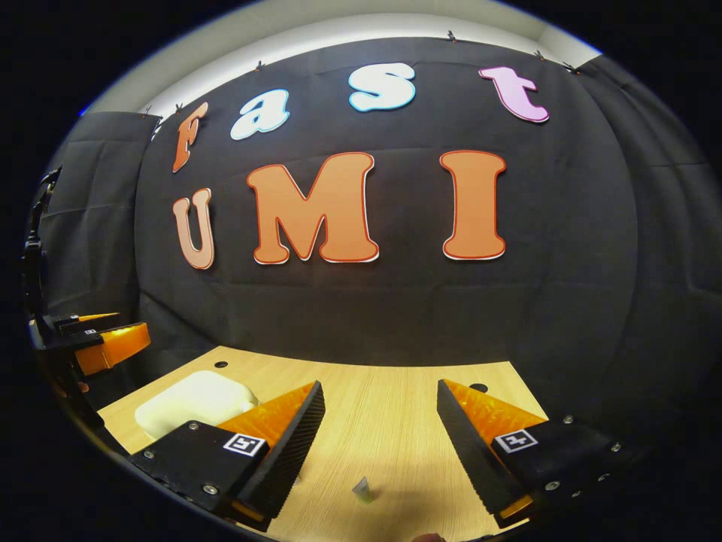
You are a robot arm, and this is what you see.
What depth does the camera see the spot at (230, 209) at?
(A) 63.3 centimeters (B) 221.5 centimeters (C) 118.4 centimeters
(A) 63.3 centimeters
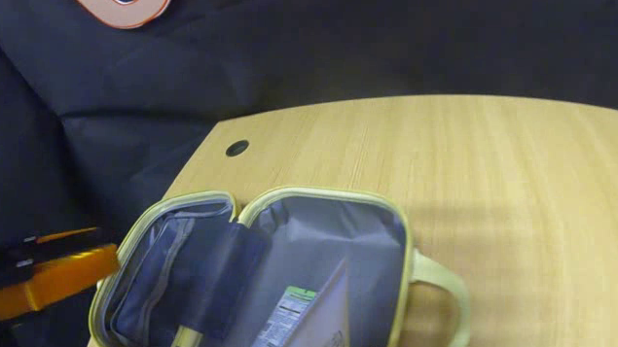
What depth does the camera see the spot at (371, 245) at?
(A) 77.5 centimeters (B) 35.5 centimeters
(B) 35.5 centimeters
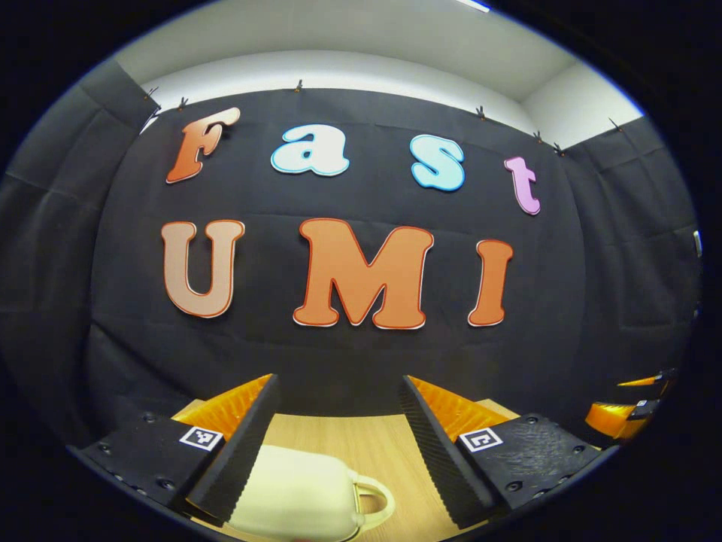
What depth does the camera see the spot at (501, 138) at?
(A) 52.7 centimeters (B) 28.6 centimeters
(A) 52.7 centimeters
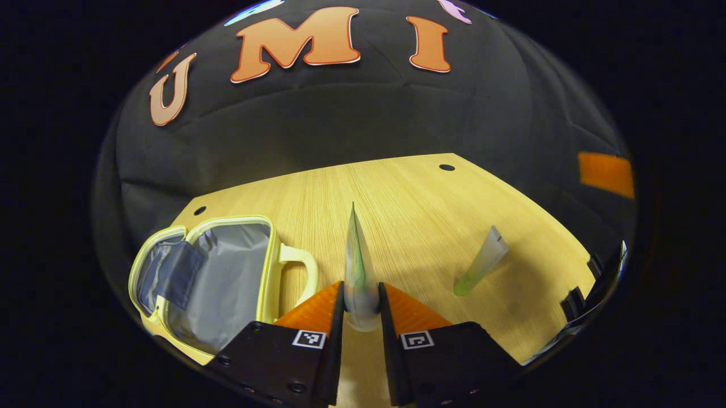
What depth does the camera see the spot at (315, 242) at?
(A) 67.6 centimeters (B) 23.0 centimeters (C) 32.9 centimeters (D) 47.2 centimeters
(C) 32.9 centimeters
